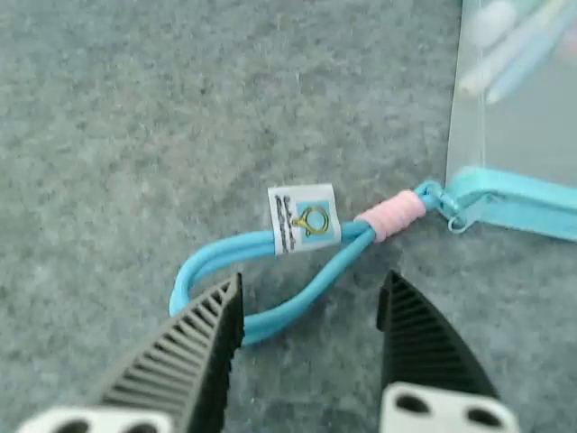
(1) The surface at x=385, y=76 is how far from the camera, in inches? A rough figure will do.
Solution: approximately 9 in
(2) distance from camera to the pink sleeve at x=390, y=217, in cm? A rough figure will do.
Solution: approximately 18 cm
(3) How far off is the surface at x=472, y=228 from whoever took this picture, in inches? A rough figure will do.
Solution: approximately 7 in
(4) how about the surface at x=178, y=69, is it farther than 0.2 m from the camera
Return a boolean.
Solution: true
